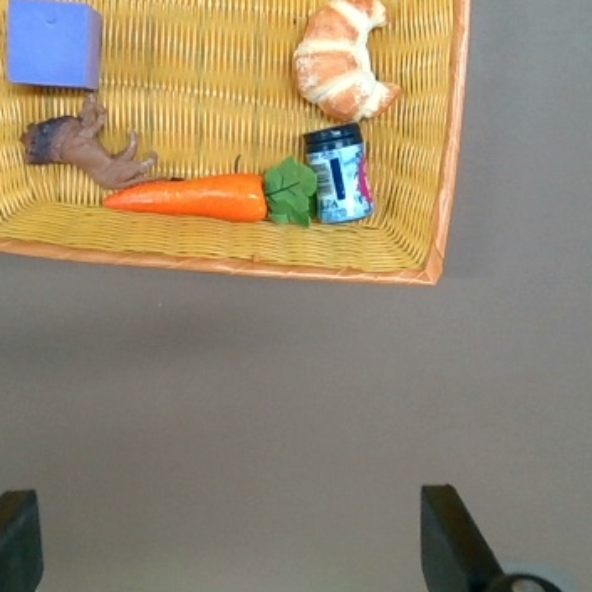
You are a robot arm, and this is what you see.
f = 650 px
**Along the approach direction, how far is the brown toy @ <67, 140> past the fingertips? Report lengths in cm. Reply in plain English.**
Roughly 38.7 centimetres ahead of the tips.

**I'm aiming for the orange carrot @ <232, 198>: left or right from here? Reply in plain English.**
Left, I think.

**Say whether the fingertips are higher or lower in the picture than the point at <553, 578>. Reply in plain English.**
In the picture, the fingertips appear higher than the point at <553, 578>.

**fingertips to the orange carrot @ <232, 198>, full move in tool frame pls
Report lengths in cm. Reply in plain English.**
Using the gripper's own axes, the move from the fingertips to the orange carrot @ <232, 198> is 2.2 centimetres left, 6.7 centimetres up and 39.0 centimetres forward.

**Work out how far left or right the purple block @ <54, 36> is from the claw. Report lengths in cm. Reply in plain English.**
Roughly 15.3 centimetres left for the purple block @ <54, 36>.

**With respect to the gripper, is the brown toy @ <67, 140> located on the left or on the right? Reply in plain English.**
Pretty sure it's left.

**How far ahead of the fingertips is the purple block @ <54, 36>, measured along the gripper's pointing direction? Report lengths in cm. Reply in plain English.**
About 35.0 centimetres along the axis.

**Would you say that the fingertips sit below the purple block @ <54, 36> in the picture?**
Yes.

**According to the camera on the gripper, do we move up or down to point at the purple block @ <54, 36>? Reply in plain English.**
Up in the wrist-cam view.

